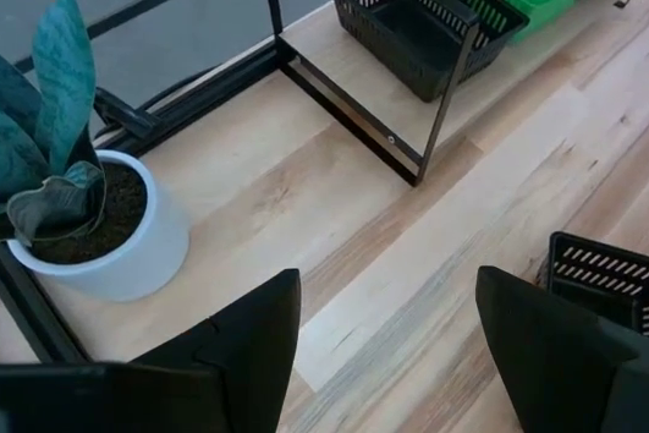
Should a planner that only sees the right half of the picture be able to grasp the potted plant?
Answer:
No.
Suppose the potted plant is slid to the right in the camera's view while the gripper stays still. Relative to the gripper, is the potted plant moving toward it or away from it?
Answer:
Toward it.
Which way should the black basket at (637, 290) slide to get farther from the centre of the photo, left or right?
Answer:
Right.
